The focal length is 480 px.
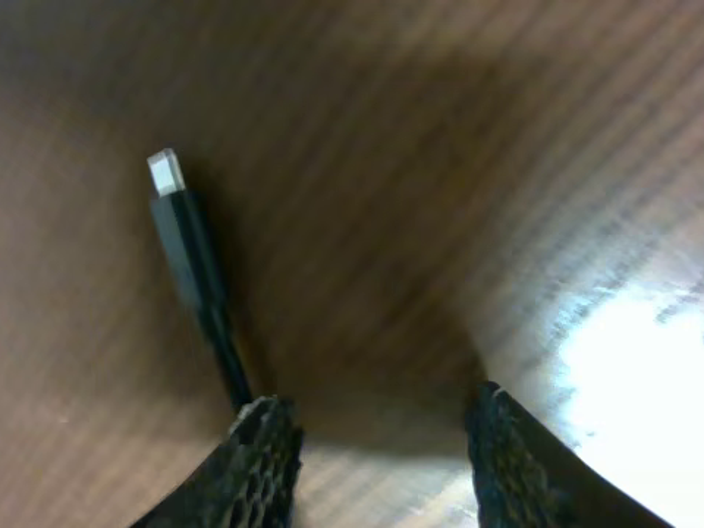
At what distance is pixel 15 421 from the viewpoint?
116mm

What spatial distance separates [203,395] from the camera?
10.5cm

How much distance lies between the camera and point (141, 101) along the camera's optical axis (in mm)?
91

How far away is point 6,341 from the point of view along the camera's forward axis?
0.111 meters

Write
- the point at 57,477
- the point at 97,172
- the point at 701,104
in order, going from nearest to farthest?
the point at 701,104
the point at 97,172
the point at 57,477

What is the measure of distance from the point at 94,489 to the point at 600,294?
12.4cm

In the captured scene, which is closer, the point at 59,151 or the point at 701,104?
the point at 701,104

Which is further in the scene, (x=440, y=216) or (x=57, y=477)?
(x=57, y=477)

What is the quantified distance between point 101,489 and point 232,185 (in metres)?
0.084

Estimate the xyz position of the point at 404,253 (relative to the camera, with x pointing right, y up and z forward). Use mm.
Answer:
(10, 2, 90)

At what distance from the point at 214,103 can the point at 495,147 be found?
0.052 m

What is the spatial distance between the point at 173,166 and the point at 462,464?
84 mm

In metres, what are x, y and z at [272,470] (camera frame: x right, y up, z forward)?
(-0.015, -0.039, 0.090)

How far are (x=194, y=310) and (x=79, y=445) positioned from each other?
53mm

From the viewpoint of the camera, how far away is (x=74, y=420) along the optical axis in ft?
0.372

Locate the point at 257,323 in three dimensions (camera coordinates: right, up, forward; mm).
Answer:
(-19, -12, 98)

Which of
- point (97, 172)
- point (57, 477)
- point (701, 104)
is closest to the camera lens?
point (701, 104)

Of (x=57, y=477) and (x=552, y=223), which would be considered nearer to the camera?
(x=552, y=223)

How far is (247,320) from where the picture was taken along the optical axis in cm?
9.9

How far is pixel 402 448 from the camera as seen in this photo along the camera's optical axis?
0.100 m

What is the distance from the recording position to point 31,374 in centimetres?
11.2

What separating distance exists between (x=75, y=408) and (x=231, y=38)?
0.090 m

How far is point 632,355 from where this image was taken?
0.087 metres
